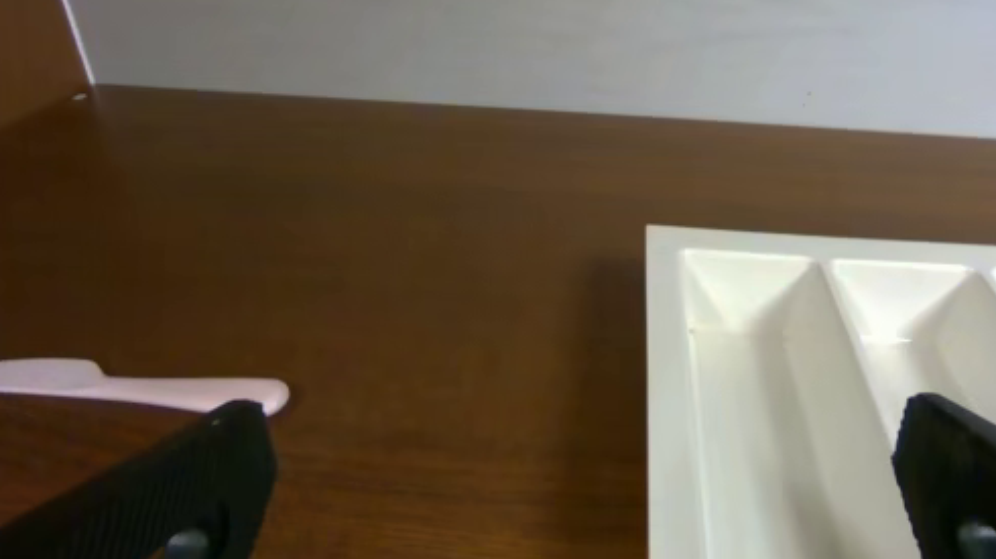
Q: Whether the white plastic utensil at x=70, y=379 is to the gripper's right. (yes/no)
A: no
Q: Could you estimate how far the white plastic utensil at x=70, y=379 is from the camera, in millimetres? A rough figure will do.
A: 320 mm
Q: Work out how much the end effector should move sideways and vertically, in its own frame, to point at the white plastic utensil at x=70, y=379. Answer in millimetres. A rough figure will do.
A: 255 mm left and 148 mm down
